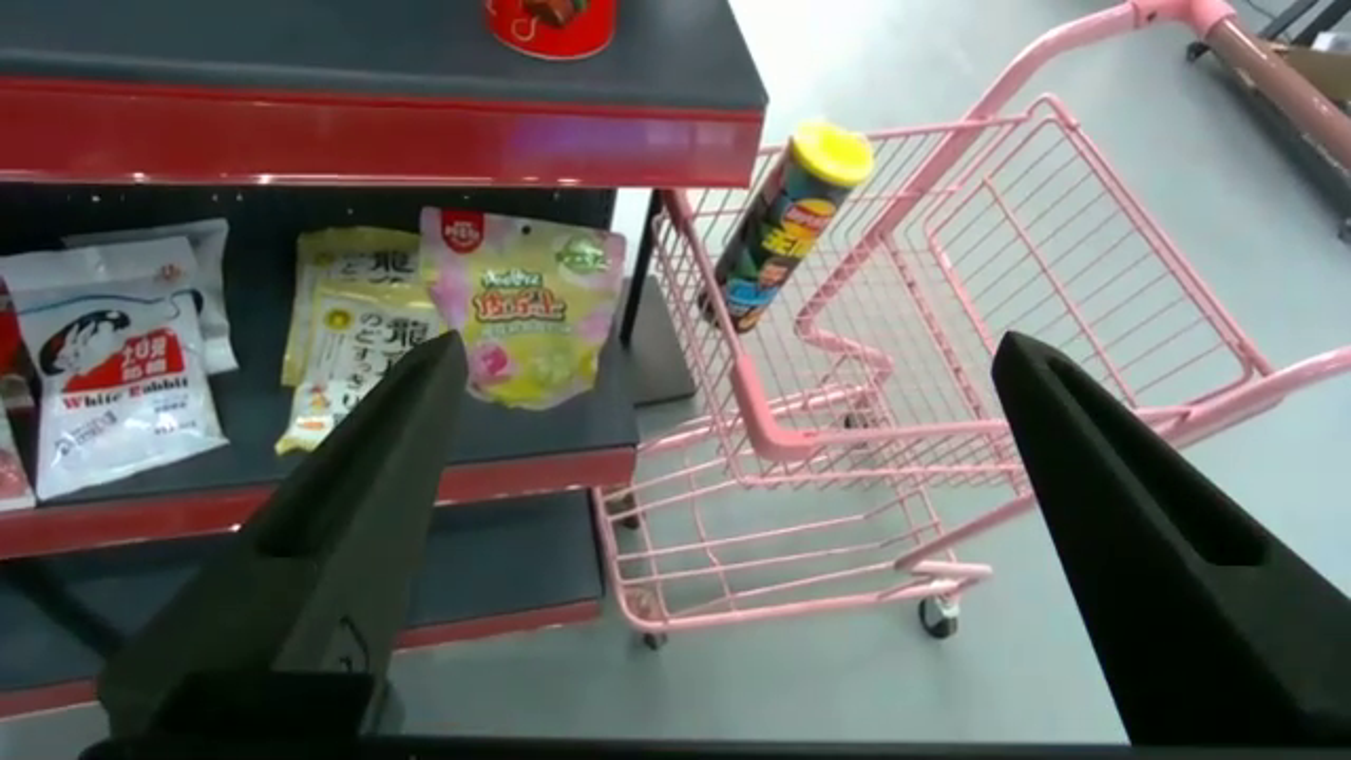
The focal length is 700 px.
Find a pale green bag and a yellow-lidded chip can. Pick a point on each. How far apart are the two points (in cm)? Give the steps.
Pale green bag: at (518, 307), depth ≈ 60.4 cm
Yellow-lidded chip can: at (782, 212), depth ≈ 56.3 cm
Offset in the image plane ≈ 23.3 cm
Depth offset = 60.4 − 56.3 = 4.1 cm
Total distance = √(offset in the image plane² + depth offset²) = √(23.3² + 4.1²) = 23.7 cm
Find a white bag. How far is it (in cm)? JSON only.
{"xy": [117, 362], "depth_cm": 59.5}
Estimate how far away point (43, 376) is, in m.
0.58
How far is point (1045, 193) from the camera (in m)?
1.99
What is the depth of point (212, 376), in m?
0.65
